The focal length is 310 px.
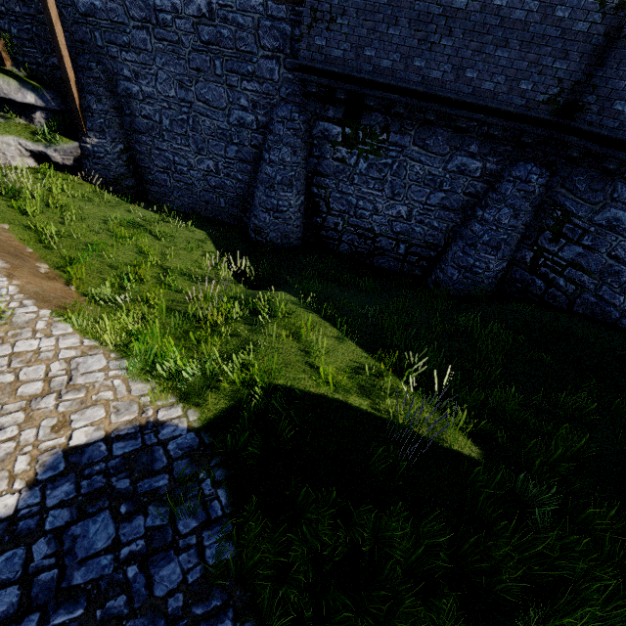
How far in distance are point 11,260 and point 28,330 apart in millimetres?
2828

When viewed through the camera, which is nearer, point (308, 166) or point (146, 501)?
point (146, 501)

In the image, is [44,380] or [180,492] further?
[44,380]

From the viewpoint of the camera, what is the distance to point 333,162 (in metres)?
12.0

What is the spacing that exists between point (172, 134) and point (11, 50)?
659 cm

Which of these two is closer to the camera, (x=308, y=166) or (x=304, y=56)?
(x=304, y=56)

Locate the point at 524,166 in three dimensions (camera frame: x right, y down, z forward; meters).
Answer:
(6.66, -4.60, 9.84)

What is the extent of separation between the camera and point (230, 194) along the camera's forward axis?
46.4 feet

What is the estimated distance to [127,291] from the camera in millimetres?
8242

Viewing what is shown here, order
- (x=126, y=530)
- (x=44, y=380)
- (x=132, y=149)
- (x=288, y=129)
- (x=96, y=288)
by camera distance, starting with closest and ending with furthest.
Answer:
(x=126, y=530) → (x=44, y=380) → (x=96, y=288) → (x=288, y=129) → (x=132, y=149)

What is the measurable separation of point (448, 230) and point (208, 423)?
36.8ft

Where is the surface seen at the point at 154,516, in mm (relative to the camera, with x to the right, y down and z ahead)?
(-1971, 2529, 3881)

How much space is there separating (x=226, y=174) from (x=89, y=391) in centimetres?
1129

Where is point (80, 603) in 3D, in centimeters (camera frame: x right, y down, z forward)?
(-240, 299, 323)

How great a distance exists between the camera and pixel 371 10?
882cm

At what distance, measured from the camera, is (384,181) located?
11.9m

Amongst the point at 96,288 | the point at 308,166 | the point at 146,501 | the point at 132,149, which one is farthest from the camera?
the point at 132,149

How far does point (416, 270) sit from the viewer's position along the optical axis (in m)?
13.6

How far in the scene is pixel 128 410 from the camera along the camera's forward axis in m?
4.90

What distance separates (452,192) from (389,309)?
17.1 ft

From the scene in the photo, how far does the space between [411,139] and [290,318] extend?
7.86 m

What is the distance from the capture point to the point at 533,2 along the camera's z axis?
309 inches

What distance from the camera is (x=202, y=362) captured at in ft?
18.7
